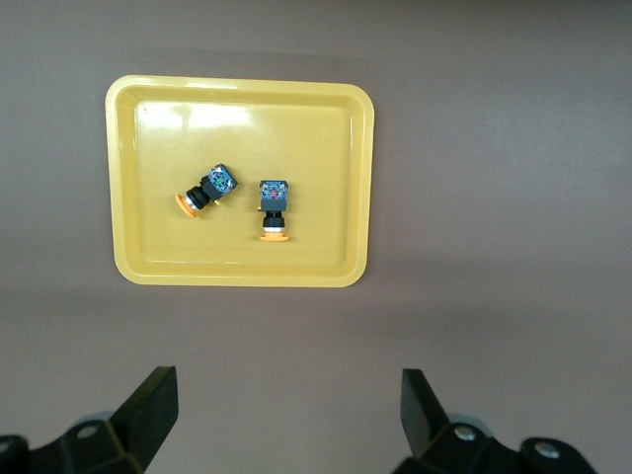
* **the point at [243, 424] distance from lens:** 22.7 inches.
* **the point at [137, 61] depth:** 19.1 inches.
* **sensor-to-point at [593, 195] distance:** 21.4 inches.
* **distance camera to the point at [325, 52]:** 19.5 inches.
